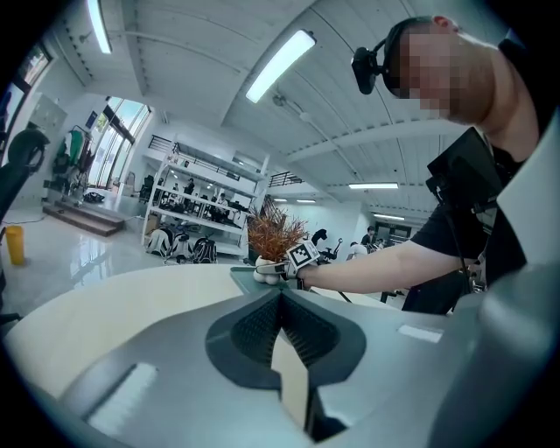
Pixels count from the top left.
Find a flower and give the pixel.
column 272, row 234
